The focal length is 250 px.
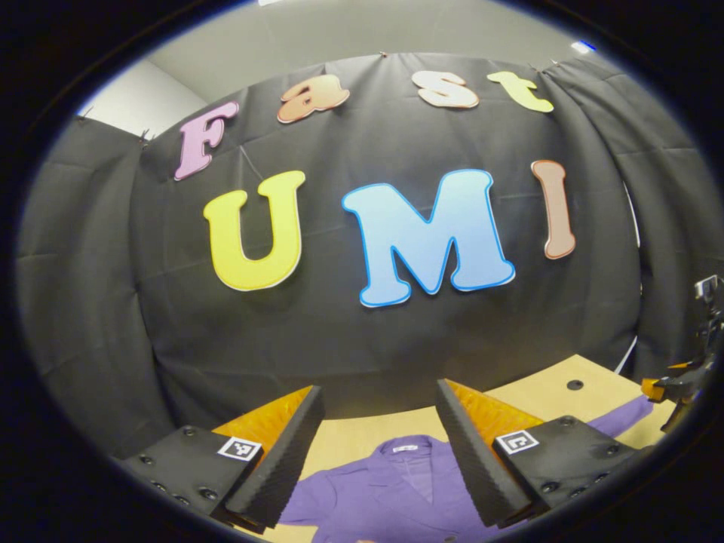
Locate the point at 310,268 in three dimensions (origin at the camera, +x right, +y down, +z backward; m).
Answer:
(-0.141, -0.011, -0.645)

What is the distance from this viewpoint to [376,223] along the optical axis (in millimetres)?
612

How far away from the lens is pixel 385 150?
2.028 feet

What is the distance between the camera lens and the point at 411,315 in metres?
0.604

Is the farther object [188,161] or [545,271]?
[188,161]

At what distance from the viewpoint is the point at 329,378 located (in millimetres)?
632

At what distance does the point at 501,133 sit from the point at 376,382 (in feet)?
3.141

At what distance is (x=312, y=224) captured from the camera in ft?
2.124

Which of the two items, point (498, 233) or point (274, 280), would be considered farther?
point (274, 280)

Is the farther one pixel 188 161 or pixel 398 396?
pixel 188 161

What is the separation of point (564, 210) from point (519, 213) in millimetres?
173

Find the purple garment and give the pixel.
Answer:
[381, 494]

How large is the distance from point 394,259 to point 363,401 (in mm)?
486

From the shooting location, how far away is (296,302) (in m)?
0.648

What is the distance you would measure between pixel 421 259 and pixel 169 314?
0.923 metres

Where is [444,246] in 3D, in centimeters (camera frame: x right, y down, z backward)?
(20.9, -7.4, -58.4)

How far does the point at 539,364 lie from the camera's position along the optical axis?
593mm

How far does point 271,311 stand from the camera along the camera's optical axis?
655 millimetres
